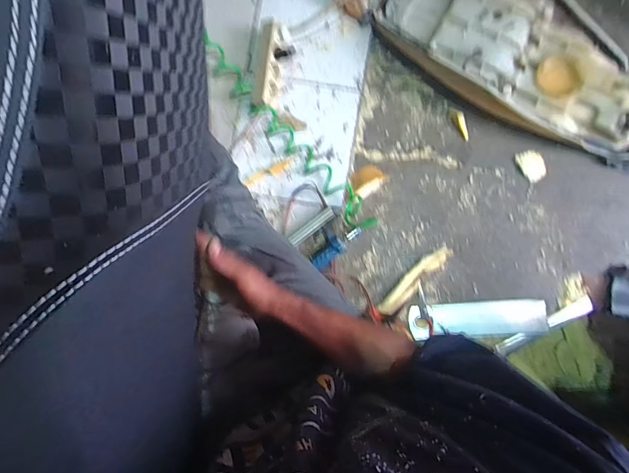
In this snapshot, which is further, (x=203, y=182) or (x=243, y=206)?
(x=243, y=206)

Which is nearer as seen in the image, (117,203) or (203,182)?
(117,203)

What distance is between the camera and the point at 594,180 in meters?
0.808

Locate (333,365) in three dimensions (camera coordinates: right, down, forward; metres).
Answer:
(0.026, 0.175, 0.482)

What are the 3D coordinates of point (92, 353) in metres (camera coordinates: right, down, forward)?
(-0.138, 0.072, 0.220)

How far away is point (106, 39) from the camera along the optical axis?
170mm

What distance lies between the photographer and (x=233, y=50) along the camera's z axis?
87.3 cm

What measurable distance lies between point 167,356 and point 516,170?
0.838 metres

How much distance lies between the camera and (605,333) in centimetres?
73.2

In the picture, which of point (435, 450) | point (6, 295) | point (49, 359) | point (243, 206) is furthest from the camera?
point (243, 206)

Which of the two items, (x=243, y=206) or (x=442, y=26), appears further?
(x=442, y=26)

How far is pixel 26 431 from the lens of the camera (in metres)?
0.214

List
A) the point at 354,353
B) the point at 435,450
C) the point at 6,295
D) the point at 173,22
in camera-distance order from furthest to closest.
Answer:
the point at 354,353
the point at 435,450
the point at 173,22
the point at 6,295

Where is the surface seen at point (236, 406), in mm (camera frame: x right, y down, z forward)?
(-114, 247, 517)

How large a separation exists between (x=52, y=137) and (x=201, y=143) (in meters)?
0.141

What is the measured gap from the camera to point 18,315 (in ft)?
0.579

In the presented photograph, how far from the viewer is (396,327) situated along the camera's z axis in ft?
2.656

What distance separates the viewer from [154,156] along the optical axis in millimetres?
220

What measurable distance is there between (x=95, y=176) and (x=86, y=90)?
0.041 m

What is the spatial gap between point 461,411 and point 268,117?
74.9cm

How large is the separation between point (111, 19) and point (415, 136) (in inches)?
31.01

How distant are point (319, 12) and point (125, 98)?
824 millimetres

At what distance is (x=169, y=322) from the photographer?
0.338 meters
